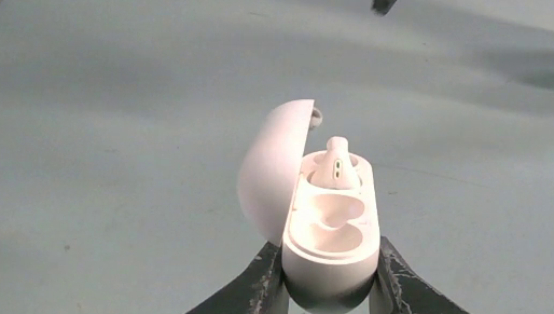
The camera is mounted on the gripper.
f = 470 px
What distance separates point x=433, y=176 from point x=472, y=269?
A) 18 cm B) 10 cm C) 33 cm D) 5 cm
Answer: B
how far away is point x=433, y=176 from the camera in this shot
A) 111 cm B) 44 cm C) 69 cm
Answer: B
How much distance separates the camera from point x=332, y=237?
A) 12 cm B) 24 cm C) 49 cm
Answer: A
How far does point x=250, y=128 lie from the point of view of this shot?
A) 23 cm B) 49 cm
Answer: B
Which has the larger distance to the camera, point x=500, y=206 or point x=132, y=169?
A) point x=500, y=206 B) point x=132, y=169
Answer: B
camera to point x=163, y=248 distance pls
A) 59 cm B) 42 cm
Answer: B
